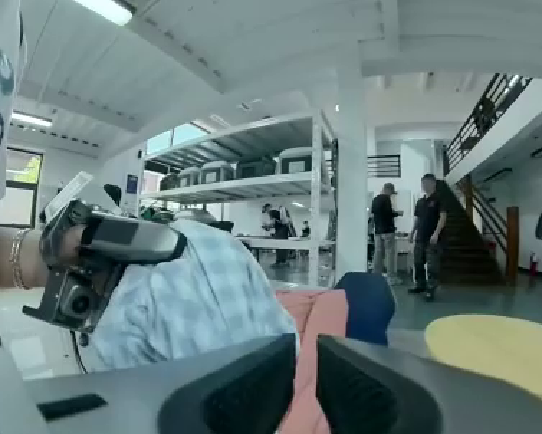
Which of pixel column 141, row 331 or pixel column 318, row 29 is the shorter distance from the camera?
pixel column 141, row 331
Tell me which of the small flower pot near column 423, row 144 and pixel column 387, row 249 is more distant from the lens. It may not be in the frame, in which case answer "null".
null
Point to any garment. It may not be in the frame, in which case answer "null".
column 199, row 299
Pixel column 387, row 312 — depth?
1.16 metres
